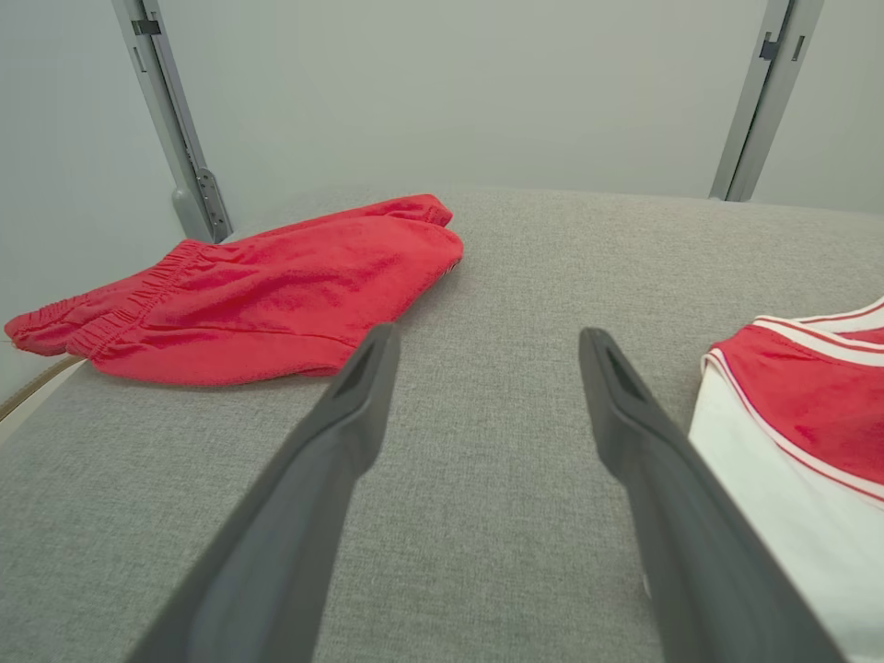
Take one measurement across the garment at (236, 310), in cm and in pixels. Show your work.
True size ≈ 27.4 cm
Edge pixels: (33, 351), (448, 269)
Apparent size = sqrt((448 - 33)^2 + (351 - 269)^2) = 423 px
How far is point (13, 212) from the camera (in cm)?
49.1
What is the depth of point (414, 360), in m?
0.254
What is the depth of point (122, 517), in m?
0.188
